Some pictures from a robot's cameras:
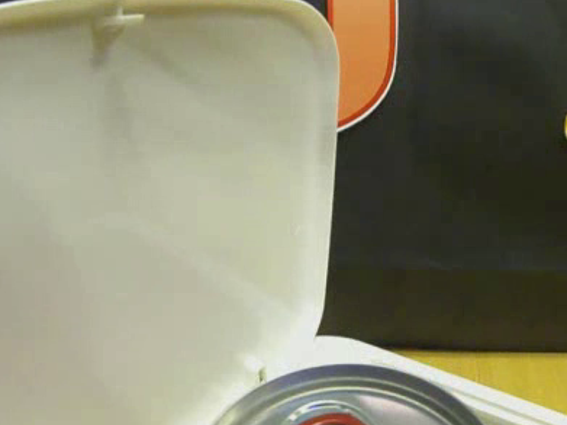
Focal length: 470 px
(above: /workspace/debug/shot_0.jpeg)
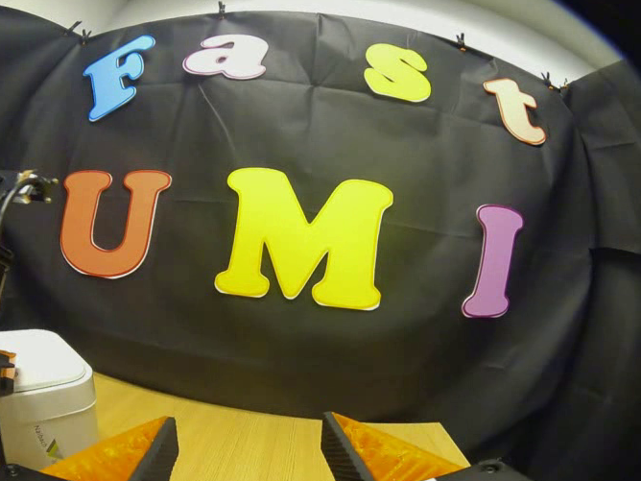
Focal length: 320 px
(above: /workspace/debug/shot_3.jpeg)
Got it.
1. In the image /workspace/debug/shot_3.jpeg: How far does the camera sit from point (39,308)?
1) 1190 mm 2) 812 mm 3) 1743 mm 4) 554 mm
4
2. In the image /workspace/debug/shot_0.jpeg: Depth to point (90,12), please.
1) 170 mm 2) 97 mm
2
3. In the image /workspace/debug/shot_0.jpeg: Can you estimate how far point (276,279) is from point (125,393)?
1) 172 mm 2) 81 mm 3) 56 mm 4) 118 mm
2
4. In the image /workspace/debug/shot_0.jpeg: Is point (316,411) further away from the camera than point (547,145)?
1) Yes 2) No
2
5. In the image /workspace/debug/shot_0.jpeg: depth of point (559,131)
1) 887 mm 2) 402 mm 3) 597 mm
2
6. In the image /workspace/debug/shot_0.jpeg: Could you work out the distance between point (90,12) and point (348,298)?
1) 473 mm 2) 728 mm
1
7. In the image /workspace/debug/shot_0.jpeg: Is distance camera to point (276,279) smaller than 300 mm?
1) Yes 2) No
1
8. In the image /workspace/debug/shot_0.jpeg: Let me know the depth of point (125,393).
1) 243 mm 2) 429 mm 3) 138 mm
3
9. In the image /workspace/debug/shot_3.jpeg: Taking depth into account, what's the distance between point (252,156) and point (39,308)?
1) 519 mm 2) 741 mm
2
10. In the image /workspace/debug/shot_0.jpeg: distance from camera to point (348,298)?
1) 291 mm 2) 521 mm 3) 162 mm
2
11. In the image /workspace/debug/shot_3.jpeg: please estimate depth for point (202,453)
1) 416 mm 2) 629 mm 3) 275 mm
1
